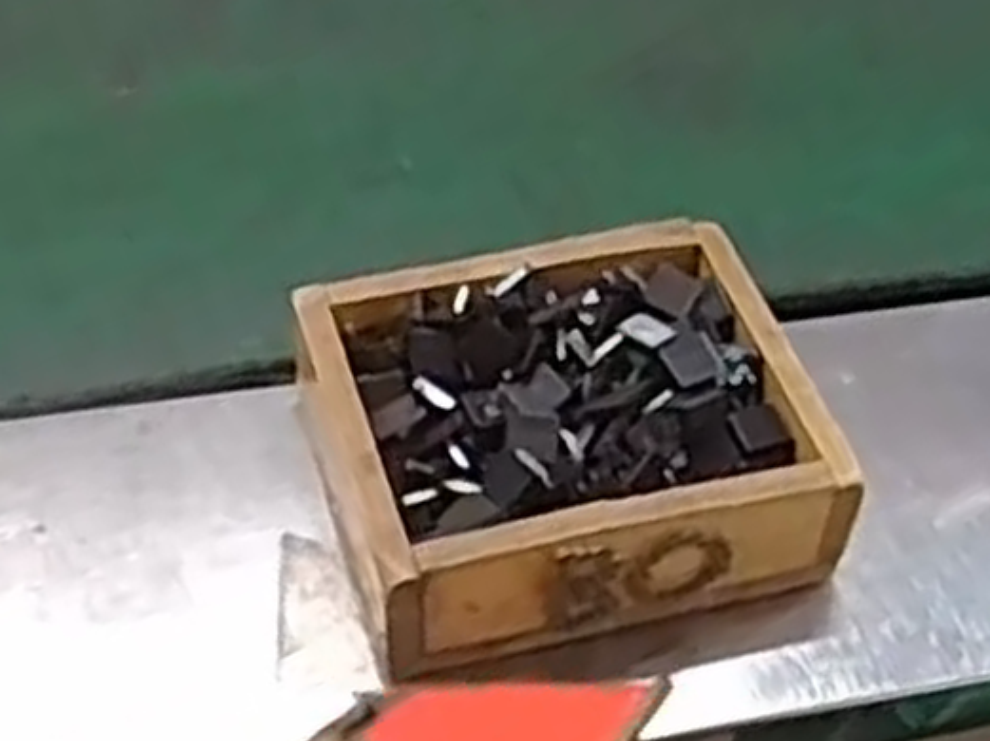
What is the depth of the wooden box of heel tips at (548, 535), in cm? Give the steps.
Opposite edges: (325, 492), (812, 380)
Actual size ≈ 19.3 cm
Size in the image = √((812 − 325)² + (492 − 380)²) = 500 px
Focal length ≈ 1510 px
Depth = focal length × actual size ÷ size in the image = 1510 × 19.3 ÷ 500 = 58.3 cm
